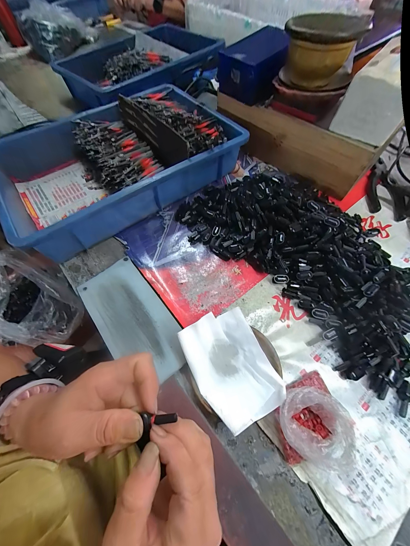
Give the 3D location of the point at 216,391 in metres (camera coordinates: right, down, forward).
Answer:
(0.014, 0.142, 0.240)

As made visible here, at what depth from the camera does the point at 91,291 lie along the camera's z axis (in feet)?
1.04

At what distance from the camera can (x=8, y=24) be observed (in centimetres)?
88.8

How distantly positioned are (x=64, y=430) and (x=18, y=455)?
0.327 ft

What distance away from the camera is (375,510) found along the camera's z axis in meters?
0.20

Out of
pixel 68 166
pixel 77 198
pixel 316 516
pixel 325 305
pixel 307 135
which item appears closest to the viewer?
pixel 316 516

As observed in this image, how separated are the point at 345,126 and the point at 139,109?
14.81 inches

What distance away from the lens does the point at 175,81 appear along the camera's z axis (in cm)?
55.7

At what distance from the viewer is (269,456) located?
0.731 feet

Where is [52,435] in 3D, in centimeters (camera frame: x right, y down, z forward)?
(-11.2, 12.0, 14.7)

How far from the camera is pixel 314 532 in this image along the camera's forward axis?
0.19 meters

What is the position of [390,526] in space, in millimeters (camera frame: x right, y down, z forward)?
(180, 248, 192)

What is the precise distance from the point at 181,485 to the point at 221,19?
120.5cm

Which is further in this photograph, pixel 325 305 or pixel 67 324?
pixel 67 324

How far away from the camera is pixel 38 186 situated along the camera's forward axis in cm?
44.5

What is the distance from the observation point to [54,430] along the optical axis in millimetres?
147

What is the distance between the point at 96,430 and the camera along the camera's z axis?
0.14 m

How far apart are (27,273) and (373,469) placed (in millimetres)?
601

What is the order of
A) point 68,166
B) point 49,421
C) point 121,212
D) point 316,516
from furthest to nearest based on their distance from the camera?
point 68,166
point 121,212
point 316,516
point 49,421

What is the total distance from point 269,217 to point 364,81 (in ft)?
0.71

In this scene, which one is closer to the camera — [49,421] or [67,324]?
[49,421]

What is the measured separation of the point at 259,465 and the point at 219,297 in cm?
20.3

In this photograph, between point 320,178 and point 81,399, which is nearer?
point 81,399
